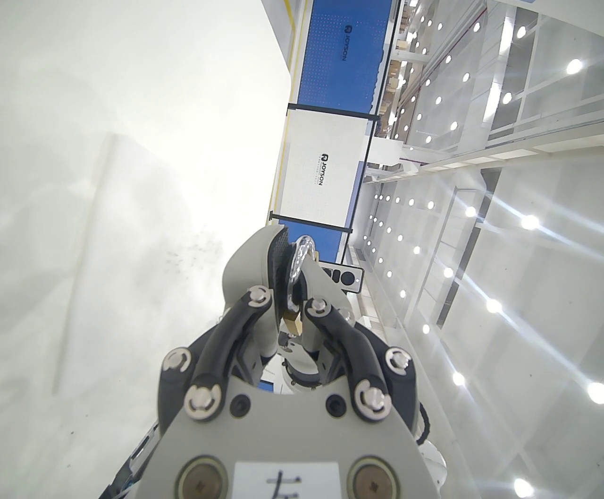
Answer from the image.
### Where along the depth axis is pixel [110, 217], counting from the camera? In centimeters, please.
16

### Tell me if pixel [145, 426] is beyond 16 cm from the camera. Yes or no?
yes

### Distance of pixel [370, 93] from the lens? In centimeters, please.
255

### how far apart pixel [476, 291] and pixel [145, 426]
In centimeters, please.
514

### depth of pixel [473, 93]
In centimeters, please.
405

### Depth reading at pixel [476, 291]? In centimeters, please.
397

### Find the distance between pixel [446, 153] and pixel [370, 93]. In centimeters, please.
342

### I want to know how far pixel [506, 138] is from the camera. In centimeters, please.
357

